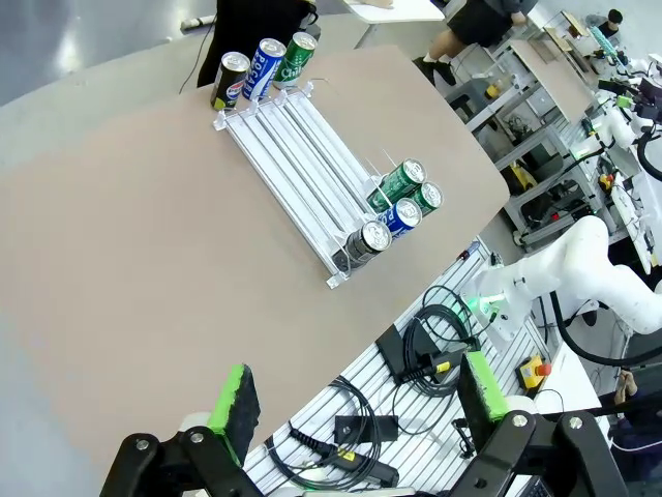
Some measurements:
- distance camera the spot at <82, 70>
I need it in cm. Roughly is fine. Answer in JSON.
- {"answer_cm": 147}
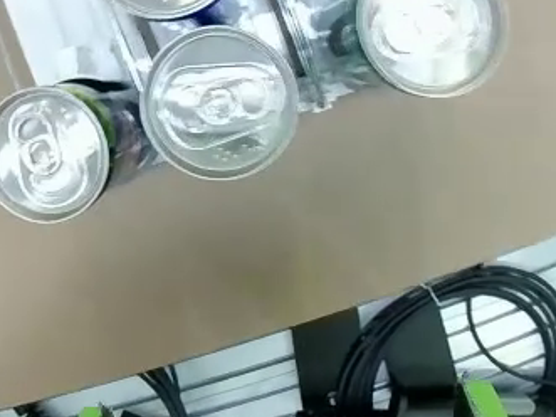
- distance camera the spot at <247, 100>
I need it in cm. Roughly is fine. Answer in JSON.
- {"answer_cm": 20}
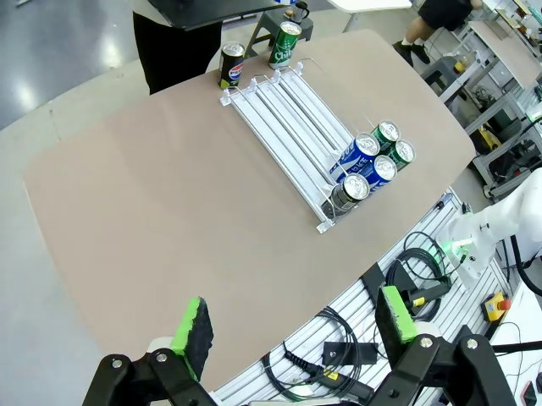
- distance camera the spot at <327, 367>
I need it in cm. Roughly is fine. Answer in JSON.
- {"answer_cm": 65}
